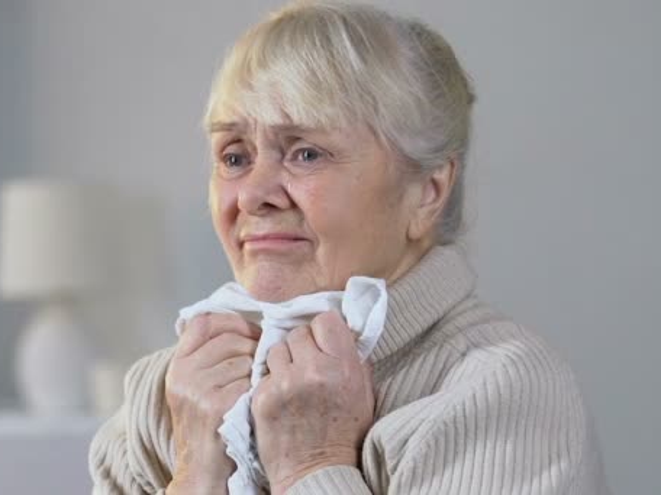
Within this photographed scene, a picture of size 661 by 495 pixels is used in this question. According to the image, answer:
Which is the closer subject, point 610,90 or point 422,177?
point 422,177

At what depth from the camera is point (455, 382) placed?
2.62 meters

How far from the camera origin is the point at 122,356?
7.27 m

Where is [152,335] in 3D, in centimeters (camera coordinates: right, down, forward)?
(-54, 27, 725)

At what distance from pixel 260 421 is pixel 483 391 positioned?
25 centimetres

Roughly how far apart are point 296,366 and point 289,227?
0.71ft

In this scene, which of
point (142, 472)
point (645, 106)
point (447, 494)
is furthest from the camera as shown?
point (645, 106)

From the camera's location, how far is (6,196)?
270 inches

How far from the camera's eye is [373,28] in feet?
9.02

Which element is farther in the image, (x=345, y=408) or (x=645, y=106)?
(x=645, y=106)

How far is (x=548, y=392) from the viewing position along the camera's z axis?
2.56 metres

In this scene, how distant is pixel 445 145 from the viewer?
2841mm

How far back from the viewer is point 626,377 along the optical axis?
6333 mm

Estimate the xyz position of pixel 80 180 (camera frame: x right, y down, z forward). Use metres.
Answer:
(-0.78, -0.21, 7.35)

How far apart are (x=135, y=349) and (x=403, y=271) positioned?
14.7 feet

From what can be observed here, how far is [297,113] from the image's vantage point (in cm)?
268

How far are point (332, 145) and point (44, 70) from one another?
16.0 ft

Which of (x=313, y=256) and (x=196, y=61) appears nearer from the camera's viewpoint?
(x=313, y=256)

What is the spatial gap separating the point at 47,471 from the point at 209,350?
390 cm

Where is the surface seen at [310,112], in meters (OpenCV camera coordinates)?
(-0.02, -0.15, 2.68)

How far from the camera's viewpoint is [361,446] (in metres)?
2.62

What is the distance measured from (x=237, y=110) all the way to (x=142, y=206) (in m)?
4.46

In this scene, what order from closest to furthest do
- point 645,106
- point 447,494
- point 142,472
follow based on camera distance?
point 447,494 → point 142,472 → point 645,106
